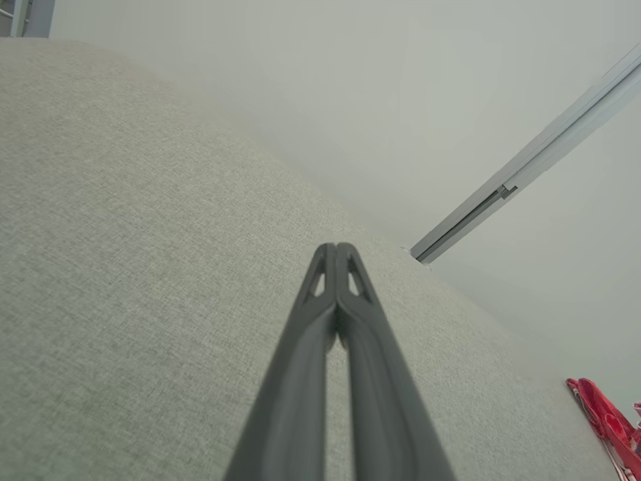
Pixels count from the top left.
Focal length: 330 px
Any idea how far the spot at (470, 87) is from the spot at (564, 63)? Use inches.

roughly 6.4 in

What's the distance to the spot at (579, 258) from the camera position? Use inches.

roughly 27.6 in

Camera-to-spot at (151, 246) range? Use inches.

roughly 9.0 in

